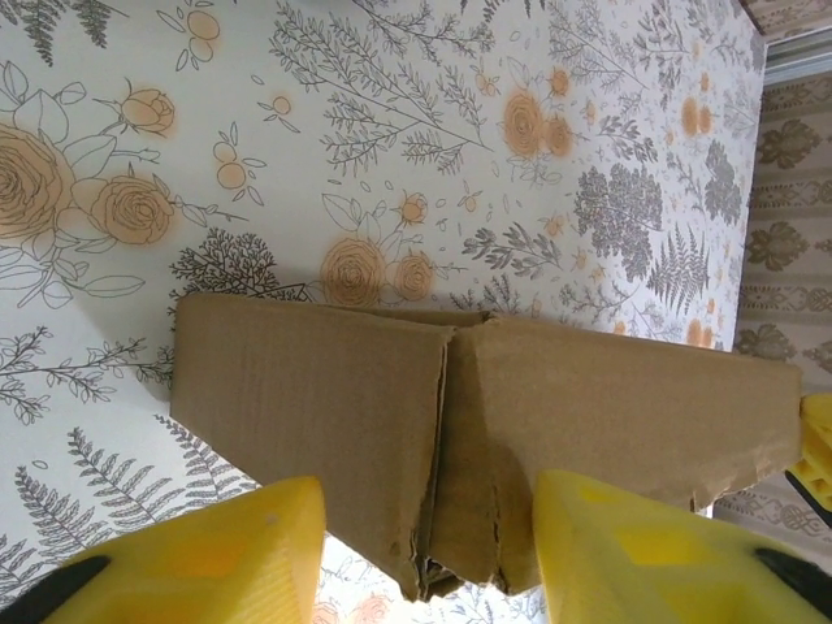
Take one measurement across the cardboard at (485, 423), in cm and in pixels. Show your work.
Physical size ≈ 5.0 cm
Edge pixels: (474, 582), (493, 315)
Size in pixels = sqrt((493 - 474)^2 + (582 - 315)^2) = 268 px
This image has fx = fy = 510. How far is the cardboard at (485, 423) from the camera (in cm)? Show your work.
Depth = focal length * physical size / size in pixels = 510 * 5.0 / 268 = 9.5 cm
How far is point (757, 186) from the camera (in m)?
0.712
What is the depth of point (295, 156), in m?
0.241
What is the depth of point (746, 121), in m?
0.636
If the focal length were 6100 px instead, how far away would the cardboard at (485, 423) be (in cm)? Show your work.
Depth = focal length * physical size / size in pixels = 6100 * 5.0 / 268 = 113.8 cm
